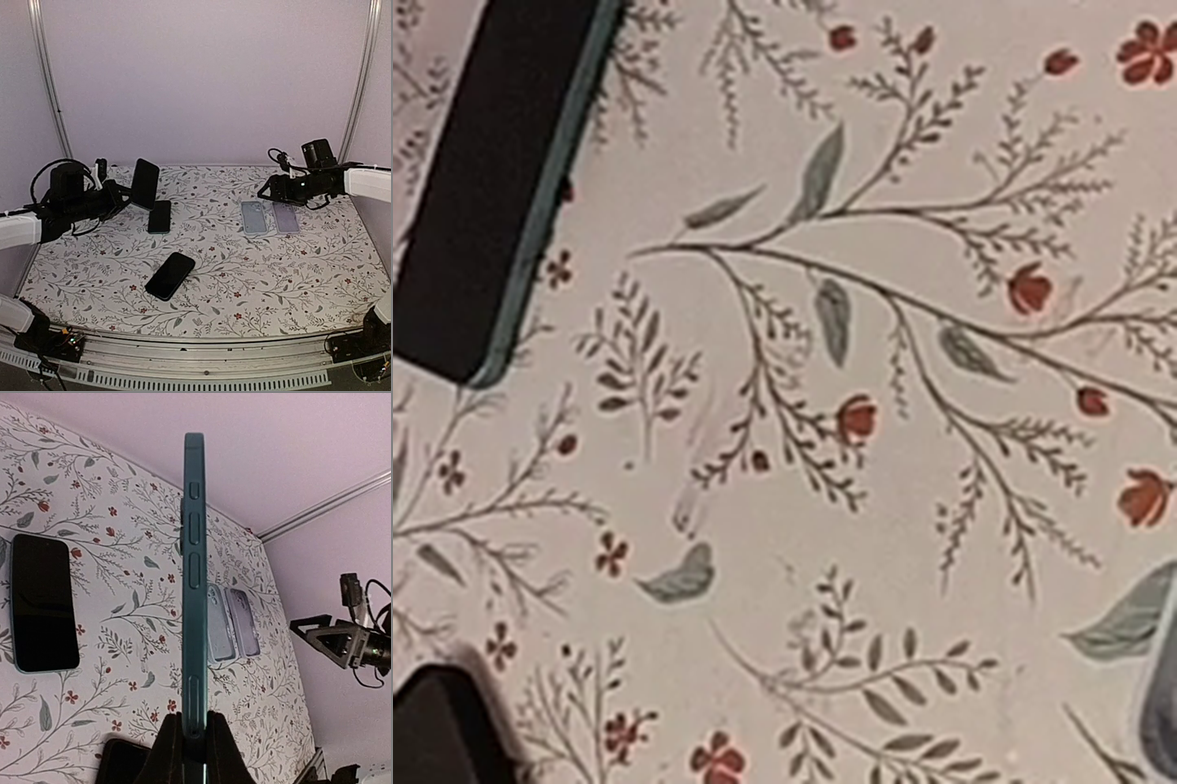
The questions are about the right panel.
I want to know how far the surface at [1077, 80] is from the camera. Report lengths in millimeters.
283 mm

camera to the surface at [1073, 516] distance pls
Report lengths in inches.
10.3 in

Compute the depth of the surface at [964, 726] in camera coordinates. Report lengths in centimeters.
27.0 cm

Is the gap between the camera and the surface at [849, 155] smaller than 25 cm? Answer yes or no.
no

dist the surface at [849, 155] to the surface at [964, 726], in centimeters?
14.4 cm

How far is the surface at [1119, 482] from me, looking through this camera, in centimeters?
25.7 cm

